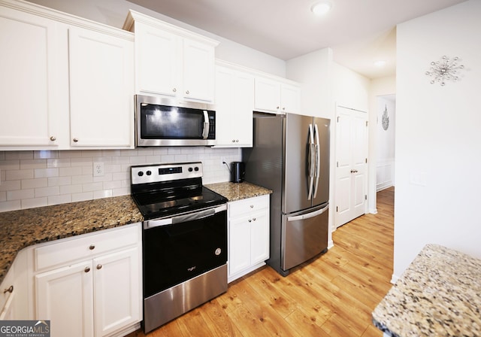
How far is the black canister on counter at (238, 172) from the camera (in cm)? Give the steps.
Edge pixels: (237, 161), (237, 183)
True size ~ 28.5 cm
Size in the image = 183 - 161 = 22 px
Focal length ~ 210 px
Depth = focal length * true size / size in the image = 210 * 28.5 / 22 = 272.0 cm
